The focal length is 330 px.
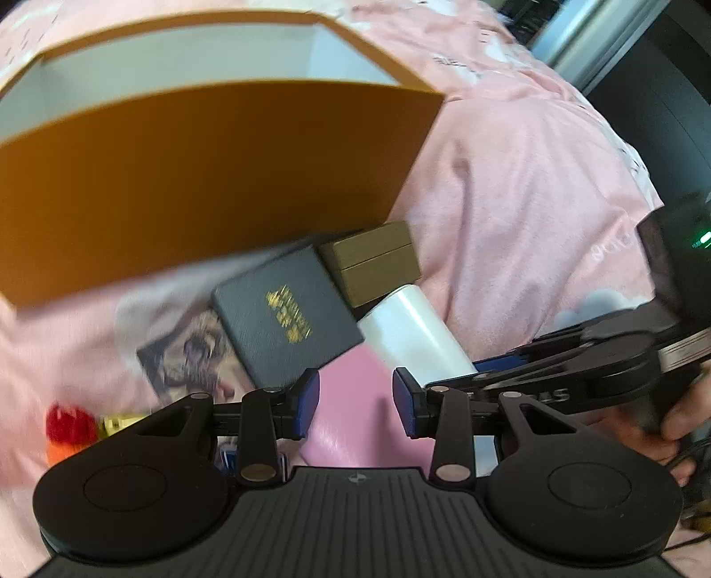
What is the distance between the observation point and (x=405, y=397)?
4.80 inches

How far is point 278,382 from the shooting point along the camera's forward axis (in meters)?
0.169

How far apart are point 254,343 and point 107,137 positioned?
126 millimetres

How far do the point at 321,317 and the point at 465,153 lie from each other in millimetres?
165

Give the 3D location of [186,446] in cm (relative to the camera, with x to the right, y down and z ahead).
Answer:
(-4.0, 3.4, 6.4)

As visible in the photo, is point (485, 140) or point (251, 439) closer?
point (251, 439)

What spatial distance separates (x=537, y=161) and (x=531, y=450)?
9.33 inches

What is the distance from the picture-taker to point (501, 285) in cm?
21.1

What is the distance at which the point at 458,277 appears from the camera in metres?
0.218

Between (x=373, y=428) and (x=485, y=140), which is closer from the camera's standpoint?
(x=373, y=428)

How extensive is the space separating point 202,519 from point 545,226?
0.249 metres

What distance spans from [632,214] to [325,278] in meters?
0.276

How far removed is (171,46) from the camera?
17.1 cm

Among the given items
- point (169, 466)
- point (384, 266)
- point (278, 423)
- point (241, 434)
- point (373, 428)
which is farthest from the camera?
point (384, 266)

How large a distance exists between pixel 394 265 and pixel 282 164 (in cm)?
9.5

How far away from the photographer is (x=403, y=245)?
0.209 m

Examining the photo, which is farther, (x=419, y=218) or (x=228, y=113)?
(x=419, y=218)

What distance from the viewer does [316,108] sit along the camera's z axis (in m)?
0.126

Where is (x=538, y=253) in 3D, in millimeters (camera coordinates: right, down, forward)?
(128, -31, 207)

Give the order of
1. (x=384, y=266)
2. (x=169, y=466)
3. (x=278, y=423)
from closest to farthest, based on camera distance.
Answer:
(x=169, y=466) < (x=278, y=423) < (x=384, y=266)

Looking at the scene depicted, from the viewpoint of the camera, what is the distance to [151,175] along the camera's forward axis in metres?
0.112

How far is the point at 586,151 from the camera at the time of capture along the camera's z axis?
232mm

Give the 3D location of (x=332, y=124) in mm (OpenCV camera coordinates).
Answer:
(-12, -81, 138)
